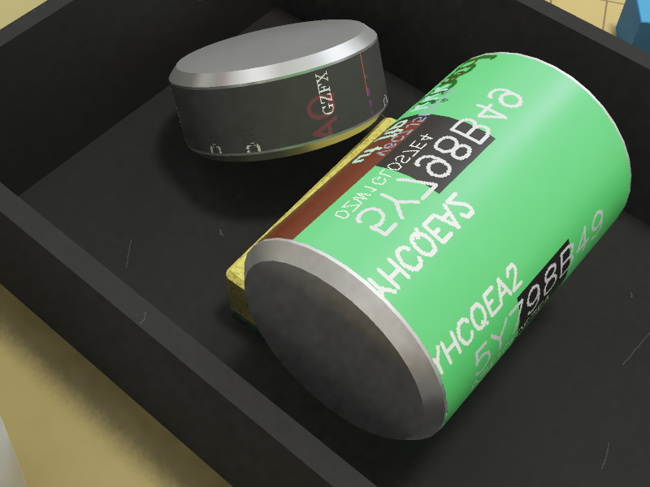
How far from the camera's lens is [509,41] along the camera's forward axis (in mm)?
356

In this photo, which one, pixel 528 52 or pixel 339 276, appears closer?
pixel 339 276

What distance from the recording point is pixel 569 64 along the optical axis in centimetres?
34.3

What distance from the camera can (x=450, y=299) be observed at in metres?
0.23

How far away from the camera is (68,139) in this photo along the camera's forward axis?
0.38 meters

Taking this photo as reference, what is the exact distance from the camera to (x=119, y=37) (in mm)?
366

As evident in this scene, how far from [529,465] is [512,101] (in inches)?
5.04

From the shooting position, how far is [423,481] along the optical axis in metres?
0.30

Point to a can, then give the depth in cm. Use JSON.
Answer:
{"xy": [439, 243], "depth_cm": 23.3}

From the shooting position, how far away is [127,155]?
0.39 meters

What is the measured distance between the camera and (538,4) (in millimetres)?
339

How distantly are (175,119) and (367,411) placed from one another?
0.627 feet

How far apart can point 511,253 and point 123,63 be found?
8.17 inches

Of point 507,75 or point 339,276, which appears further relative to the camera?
point 507,75

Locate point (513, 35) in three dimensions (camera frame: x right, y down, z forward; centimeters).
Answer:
(7.5, -8.3, 35.3)

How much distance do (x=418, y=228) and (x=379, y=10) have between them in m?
0.19

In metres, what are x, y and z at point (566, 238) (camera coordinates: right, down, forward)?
(0.070, -0.002, 0.259)

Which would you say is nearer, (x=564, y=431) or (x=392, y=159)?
(x=392, y=159)
